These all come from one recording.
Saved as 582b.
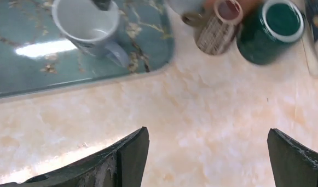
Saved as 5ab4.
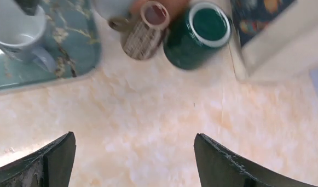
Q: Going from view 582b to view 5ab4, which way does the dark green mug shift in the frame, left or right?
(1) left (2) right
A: (1) left
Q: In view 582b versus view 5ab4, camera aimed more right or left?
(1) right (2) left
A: (2) left
